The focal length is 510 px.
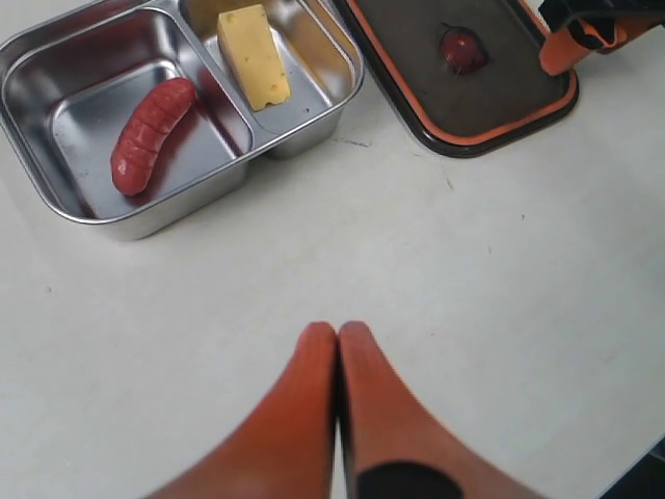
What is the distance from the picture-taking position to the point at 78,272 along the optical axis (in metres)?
0.341

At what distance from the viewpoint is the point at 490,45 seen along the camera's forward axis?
0.440 m

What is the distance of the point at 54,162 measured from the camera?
1.155 ft

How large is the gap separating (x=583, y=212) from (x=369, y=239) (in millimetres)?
168

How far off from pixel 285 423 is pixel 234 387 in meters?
0.265

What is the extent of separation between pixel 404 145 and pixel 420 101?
0.041 metres

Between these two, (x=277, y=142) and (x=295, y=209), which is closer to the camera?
(x=277, y=142)

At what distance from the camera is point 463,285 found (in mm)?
364

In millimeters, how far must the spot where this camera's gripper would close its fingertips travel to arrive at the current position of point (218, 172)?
214

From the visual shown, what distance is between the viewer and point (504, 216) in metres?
0.387

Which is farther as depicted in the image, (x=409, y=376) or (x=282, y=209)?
(x=282, y=209)

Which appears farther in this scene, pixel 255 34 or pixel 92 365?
pixel 255 34

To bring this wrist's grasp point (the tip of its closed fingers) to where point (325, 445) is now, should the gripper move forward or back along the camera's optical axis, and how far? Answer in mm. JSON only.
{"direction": "back", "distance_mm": 49}

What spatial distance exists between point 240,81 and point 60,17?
4.80 inches

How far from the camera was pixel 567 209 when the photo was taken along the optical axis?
0.394 meters

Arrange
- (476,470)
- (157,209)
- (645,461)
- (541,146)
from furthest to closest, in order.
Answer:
1. (541,146)
2. (645,461)
3. (157,209)
4. (476,470)

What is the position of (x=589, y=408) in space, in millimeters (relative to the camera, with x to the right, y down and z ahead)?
(170, 120, 341)

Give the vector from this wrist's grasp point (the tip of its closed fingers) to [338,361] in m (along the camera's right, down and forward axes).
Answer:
(0.000, -0.006, -0.023)

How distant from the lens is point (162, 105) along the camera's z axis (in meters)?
0.361

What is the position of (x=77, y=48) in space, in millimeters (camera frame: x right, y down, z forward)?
(-174, -122, 354)

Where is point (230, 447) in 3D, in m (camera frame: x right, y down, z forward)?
(-0.014, 0.030, 0.070)

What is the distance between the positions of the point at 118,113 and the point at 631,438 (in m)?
0.420

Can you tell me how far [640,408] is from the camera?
1.128 ft

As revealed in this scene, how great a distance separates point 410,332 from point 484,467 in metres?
0.289

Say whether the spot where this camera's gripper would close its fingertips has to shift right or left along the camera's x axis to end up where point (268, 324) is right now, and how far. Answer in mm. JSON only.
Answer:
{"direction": "left", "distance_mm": 43}

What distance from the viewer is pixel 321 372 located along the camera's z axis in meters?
0.092

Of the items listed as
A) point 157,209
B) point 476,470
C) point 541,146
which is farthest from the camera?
point 541,146
